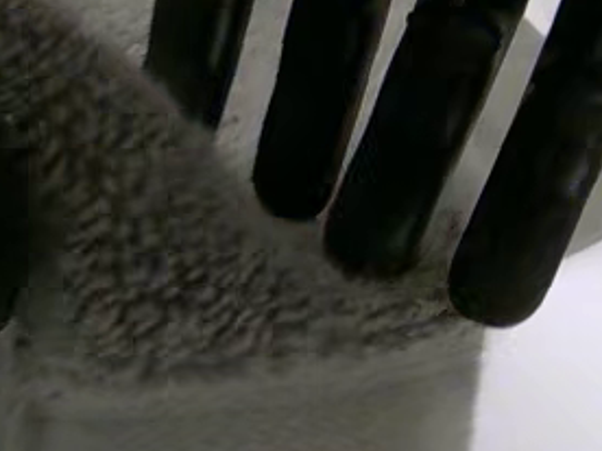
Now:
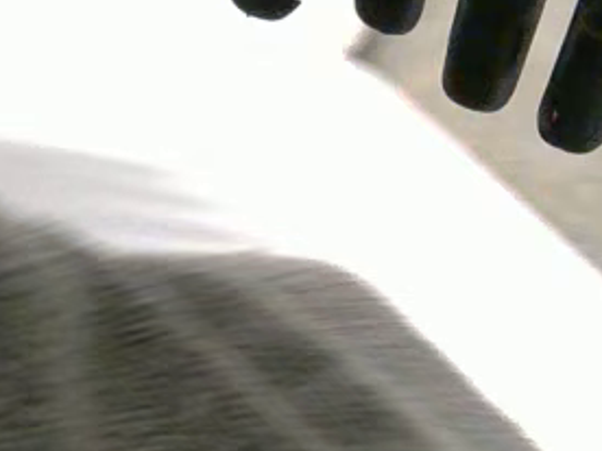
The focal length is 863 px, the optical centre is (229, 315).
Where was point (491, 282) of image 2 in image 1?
out of view
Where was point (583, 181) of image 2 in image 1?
out of view
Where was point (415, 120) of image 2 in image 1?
out of view
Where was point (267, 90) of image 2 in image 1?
out of view
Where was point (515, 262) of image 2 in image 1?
out of view
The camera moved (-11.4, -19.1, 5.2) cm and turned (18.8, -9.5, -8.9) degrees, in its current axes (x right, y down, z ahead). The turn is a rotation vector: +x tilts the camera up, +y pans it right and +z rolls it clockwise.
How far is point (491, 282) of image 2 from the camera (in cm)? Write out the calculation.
In image 1: out of view, so can't triangulate
Depth ~ 61.8 cm
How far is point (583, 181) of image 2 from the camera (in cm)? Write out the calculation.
In image 1: out of view, so can't triangulate
Depth ~ 73.1 cm
